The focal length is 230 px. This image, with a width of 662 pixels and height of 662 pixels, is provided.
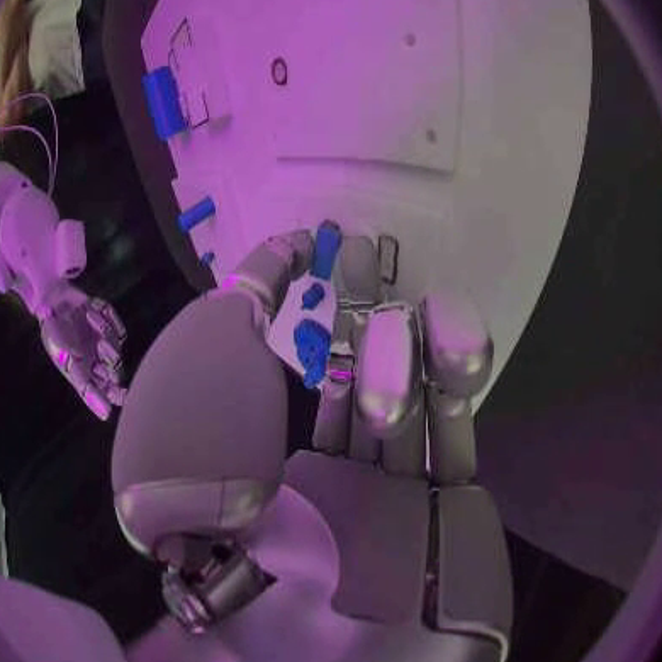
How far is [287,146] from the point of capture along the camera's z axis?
0.110m

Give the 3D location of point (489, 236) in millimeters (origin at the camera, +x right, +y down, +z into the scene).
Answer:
(69, -31, 84)

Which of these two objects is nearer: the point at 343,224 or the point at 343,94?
the point at 343,94

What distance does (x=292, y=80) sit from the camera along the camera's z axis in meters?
0.085

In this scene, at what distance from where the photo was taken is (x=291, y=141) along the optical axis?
0.351 ft

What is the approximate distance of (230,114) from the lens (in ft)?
0.401

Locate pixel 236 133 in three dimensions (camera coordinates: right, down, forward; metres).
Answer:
(-0.063, -0.109, 0.128)

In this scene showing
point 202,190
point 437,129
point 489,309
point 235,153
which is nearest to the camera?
point 437,129

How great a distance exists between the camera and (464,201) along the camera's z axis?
8.2 cm

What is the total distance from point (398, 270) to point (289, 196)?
0.246 ft

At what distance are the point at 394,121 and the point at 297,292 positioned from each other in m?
0.128

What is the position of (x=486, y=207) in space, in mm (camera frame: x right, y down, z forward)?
(65, -39, 78)

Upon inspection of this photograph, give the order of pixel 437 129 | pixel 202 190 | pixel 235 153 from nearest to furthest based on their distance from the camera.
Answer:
pixel 437 129
pixel 235 153
pixel 202 190

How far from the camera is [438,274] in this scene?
104 millimetres

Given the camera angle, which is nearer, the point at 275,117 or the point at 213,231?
the point at 275,117

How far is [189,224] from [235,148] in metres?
0.085

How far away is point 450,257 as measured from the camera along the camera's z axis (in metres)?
0.098

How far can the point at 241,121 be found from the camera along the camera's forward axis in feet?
0.391

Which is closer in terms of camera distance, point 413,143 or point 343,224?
point 413,143

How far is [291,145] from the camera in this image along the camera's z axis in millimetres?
108

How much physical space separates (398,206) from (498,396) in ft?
0.379

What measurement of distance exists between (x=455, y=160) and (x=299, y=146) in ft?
0.251

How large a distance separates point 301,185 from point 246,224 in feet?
0.241
